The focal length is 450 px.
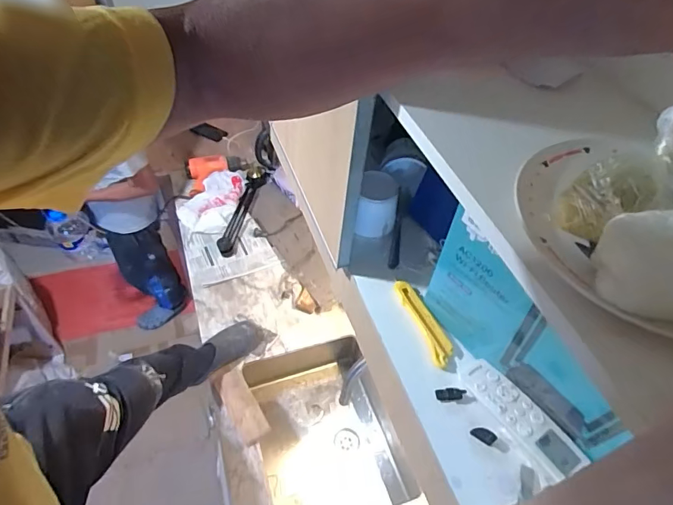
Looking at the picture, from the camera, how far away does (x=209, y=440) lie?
204.1cm

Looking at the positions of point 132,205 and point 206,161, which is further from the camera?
point 206,161

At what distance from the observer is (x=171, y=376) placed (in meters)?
1.095

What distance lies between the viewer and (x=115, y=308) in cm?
238.8

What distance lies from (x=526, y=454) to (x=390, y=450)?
917 mm

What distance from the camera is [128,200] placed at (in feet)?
5.341

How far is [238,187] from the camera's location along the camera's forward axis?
177.2 cm

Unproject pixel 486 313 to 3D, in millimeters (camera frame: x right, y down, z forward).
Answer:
(207, 84, 624)

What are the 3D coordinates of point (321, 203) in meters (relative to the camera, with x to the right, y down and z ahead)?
(-0.051, -0.161, 1.504)

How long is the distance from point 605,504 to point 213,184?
1656mm

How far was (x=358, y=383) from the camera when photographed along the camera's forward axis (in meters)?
1.538

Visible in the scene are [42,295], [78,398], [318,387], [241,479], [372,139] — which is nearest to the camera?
[78,398]

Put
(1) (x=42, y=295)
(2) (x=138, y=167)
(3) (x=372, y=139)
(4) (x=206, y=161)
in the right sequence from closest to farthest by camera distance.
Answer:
(3) (x=372, y=139) < (2) (x=138, y=167) < (4) (x=206, y=161) < (1) (x=42, y=295)

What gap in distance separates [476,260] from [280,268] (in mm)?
1104

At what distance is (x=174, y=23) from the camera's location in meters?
0.242

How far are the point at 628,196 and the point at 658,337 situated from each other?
0.112 m

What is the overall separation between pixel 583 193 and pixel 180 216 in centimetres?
152.1

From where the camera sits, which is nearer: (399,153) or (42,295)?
(399,153)

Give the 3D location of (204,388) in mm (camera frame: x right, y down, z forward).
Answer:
(-637, 656, 2183)

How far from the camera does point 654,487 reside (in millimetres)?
248

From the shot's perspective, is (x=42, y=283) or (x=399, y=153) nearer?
(x=399, y=153)

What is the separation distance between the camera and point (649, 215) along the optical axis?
32.4cm

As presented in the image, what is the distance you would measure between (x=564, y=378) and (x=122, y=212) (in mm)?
1560
